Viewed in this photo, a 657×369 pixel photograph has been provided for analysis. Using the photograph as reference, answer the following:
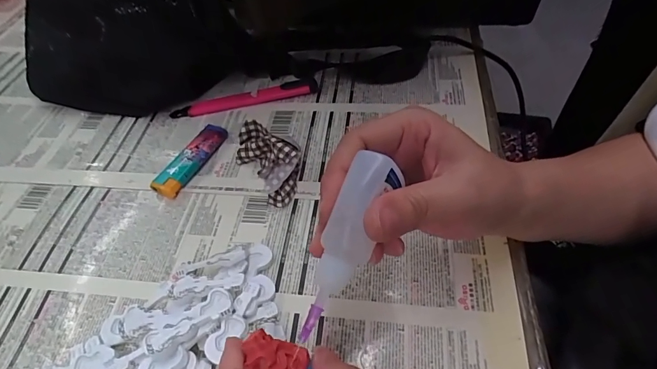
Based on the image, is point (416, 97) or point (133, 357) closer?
point (133, 357)

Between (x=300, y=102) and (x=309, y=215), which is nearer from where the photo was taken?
(x=309, y=215)

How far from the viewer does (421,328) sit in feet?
0.78

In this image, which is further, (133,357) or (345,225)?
(133,357)

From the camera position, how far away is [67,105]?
1.286 feet

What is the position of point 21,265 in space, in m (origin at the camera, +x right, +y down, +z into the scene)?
(-0.222, 0.059, 0.284)

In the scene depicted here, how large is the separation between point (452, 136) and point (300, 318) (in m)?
0.14

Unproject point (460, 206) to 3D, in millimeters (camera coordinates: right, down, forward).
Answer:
(60, 10, 179)

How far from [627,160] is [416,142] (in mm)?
199

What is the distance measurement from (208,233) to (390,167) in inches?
6.57

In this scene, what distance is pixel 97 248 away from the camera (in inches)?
11.30

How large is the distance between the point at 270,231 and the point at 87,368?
0.13m

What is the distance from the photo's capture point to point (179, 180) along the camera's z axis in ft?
1.02

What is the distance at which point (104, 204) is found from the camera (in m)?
0.31

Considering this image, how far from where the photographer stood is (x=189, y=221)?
0.974 ft

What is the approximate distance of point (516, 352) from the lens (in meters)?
0.23

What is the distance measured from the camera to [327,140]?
34.1cm

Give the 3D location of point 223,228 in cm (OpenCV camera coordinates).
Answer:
(-7.7, 3.2, 29.0)

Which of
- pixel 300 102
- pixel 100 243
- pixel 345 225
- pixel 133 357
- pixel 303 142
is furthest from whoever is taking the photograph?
pixel 300 102

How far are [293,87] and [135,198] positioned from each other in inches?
6.68

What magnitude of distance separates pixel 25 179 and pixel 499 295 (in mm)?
389

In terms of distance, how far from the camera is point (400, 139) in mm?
197

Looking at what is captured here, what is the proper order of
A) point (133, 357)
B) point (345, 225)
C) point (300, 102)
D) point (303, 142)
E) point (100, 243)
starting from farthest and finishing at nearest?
point (300, 102) → point (303, 142) → point (100, 243) → point (133, 357) → point (345, 225)
